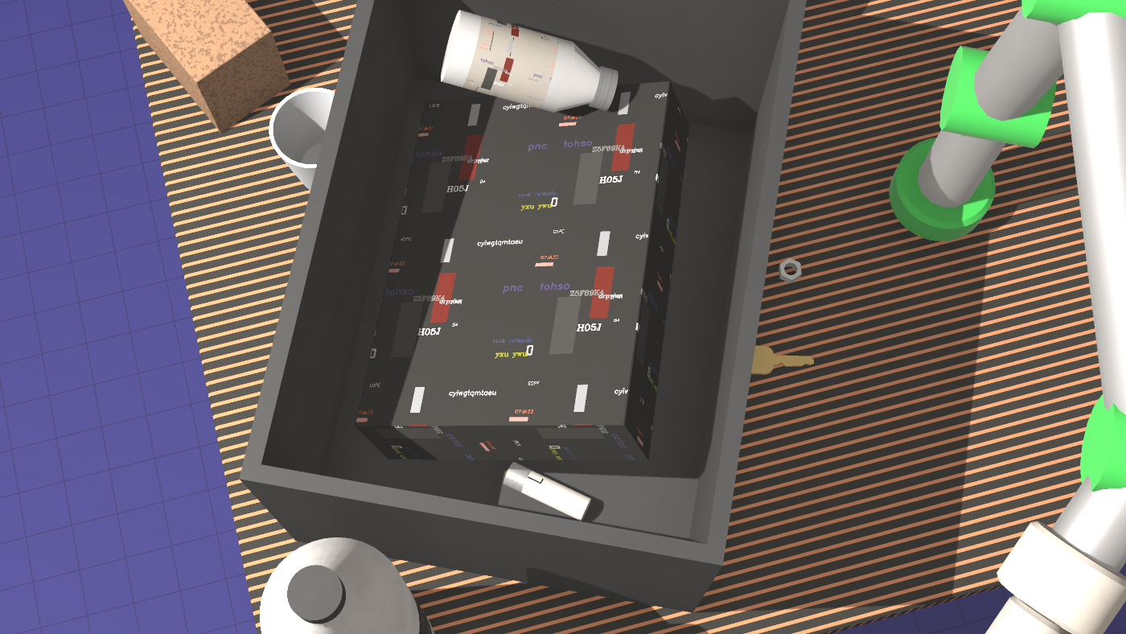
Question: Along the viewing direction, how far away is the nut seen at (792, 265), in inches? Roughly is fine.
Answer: 49 inches

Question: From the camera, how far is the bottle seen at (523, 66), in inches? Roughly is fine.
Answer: 43 inches

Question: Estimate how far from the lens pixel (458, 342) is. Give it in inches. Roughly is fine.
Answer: 43 inches

